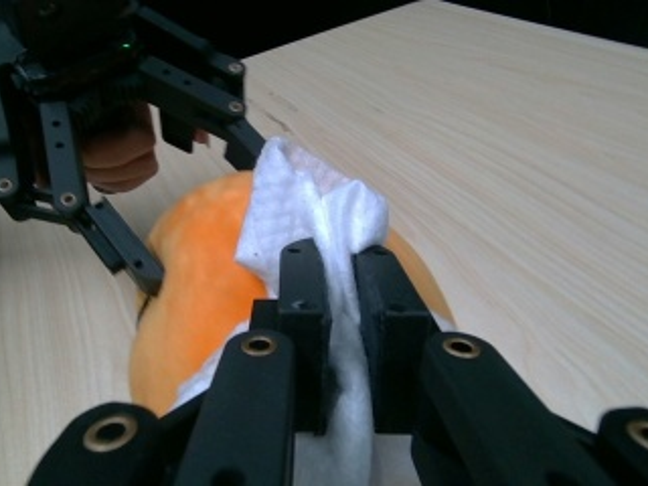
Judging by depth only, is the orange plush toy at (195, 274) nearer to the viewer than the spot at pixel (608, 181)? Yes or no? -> Yes.
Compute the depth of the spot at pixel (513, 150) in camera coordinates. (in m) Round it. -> 0.34
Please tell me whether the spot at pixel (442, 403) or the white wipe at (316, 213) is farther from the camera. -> white wipe at (316, 213)
